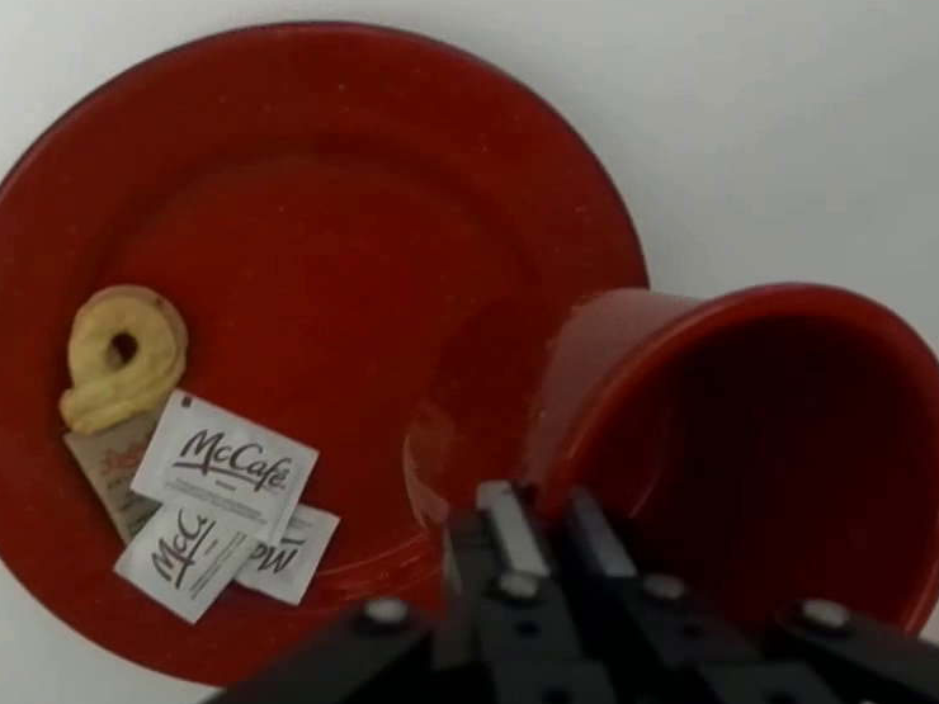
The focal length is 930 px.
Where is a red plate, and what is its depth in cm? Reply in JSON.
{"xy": [316, 176], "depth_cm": 31.2}
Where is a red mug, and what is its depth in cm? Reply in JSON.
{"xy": [745, 411], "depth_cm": 21.5}
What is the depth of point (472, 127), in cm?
30.4
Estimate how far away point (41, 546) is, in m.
0.350
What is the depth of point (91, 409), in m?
0.327
